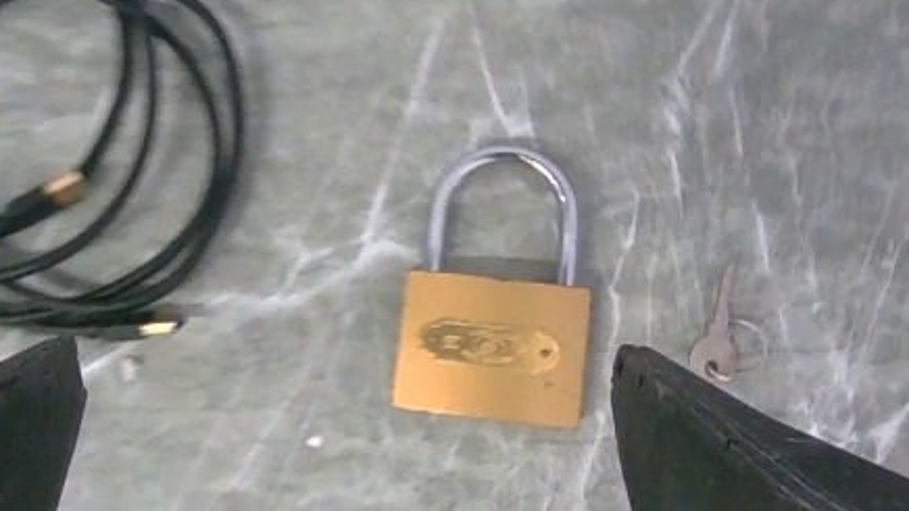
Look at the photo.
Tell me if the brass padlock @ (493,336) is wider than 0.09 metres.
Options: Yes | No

No

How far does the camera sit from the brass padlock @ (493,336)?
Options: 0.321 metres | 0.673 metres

0.321 metres

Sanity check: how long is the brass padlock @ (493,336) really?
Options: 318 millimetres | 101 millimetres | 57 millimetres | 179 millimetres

101 millimetres

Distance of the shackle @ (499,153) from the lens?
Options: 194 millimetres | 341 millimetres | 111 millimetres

341 millimetres

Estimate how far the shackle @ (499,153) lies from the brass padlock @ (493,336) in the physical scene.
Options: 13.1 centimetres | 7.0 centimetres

7.0 centimetres

